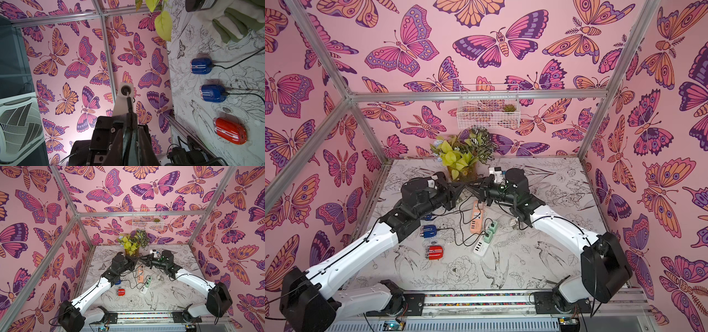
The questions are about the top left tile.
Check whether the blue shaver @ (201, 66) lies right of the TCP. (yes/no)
yes
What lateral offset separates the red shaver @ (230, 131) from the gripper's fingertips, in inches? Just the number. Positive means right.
10.8
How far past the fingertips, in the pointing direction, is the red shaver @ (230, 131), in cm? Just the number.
11.1
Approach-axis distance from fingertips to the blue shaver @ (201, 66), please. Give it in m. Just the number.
0.246
